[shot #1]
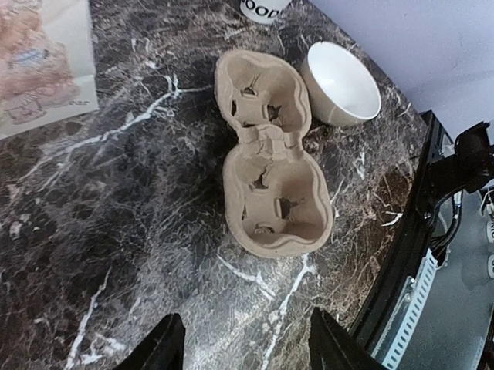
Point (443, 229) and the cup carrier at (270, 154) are 39 centimetres apart.
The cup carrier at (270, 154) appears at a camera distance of 24 centimetres.
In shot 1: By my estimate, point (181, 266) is 22 centimetres from the camera.
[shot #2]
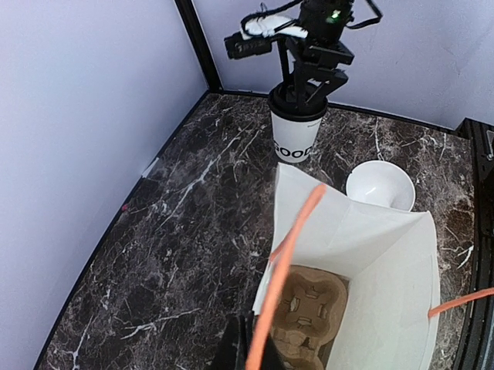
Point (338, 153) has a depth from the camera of 51 centimetres.
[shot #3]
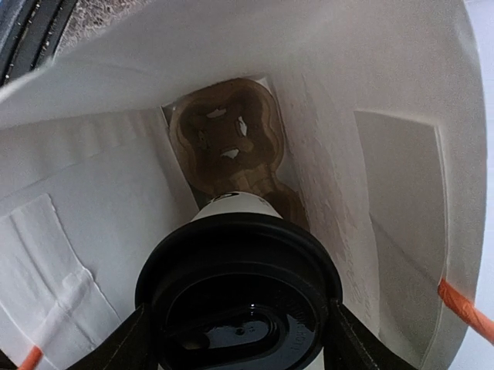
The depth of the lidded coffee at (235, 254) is 8 centimetres.
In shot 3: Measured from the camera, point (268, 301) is 8 centimetres away.
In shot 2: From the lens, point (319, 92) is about 32 centimetres away.
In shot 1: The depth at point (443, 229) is 38 centimetres.
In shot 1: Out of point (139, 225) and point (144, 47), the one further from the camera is point (144, 47).
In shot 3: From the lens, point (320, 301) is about 8 centimetres away.
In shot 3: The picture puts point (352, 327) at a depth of 7 centimetres.
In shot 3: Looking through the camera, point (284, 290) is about 8 centimetres away.
